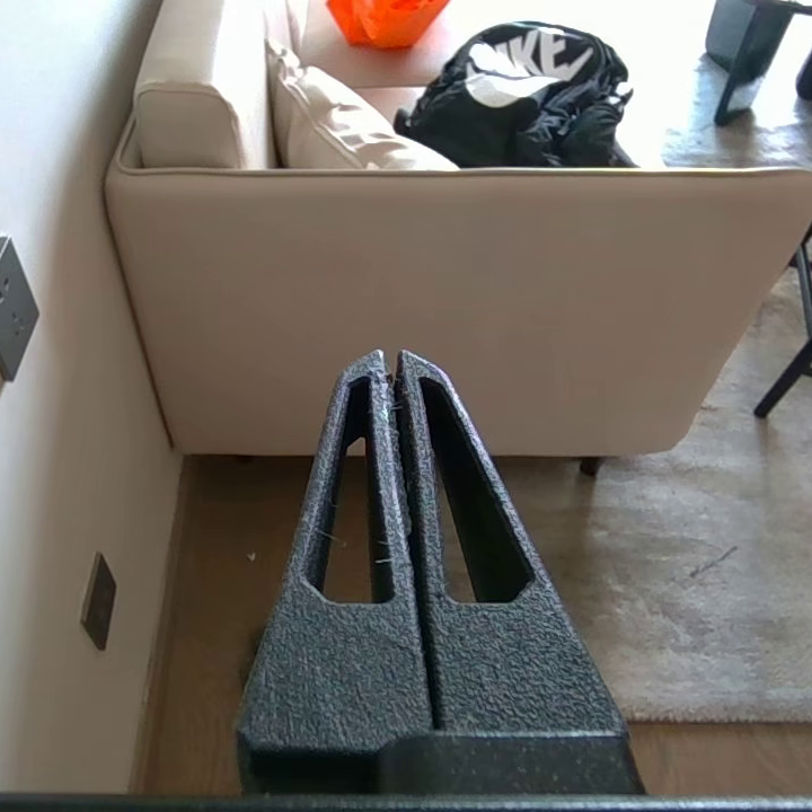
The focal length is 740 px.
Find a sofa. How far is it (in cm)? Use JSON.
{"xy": [450, 294], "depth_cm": 95.4}
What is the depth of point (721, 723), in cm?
110.5
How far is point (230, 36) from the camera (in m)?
0.894
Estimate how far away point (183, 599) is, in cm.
123.2
